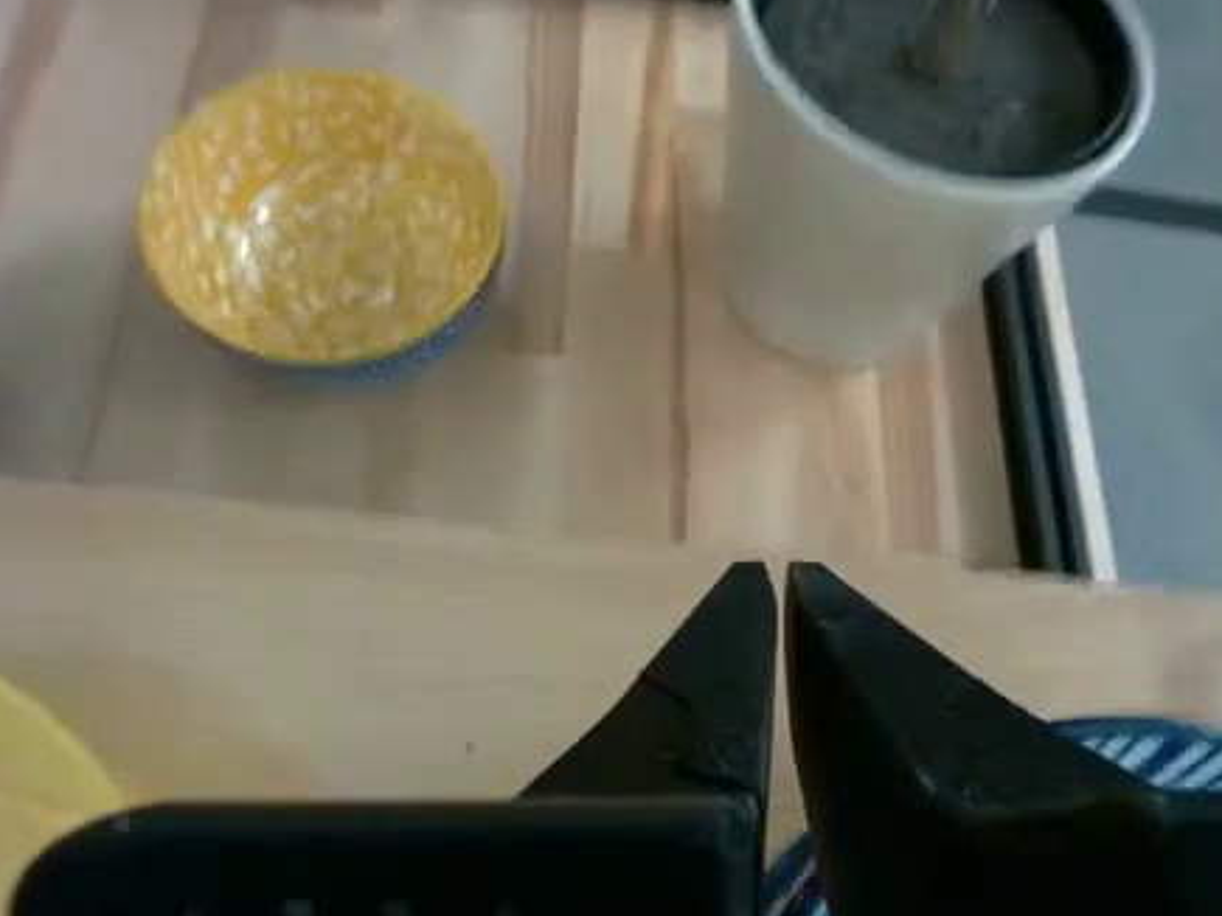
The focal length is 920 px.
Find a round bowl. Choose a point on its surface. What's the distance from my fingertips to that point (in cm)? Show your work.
Where the fingertips would meet: pixel (796, 620), depth ≈ 10.9 cm
Round bowl: pixel (324, 203), depth ≈ 35.7 cm
Forward = object depth - fingertip depth = 35.7 - 10.9 = 24.8 cm
Right of the fingertips ≈ -16.1 cm
Down from the fingertips ≈ -12.0 cm
Distance = √(forward² + right² + down²) = √(24.8² + (-16.1)² + (-12.0)²) = 31.9 cm
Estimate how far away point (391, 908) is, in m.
0.034
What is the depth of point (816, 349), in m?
0.377
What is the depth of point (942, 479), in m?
0.382
